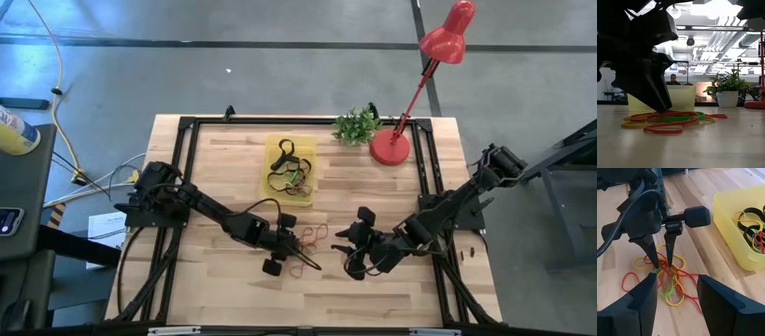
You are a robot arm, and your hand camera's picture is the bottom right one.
Prompt: Quick one: depth of the yellow bin at (760, 229), in mm?
Response: 314

Prompt: Which way is the yellow bin at (760, 229) from the fingertips, left or right, and how far, in mm?
Response: 188 right

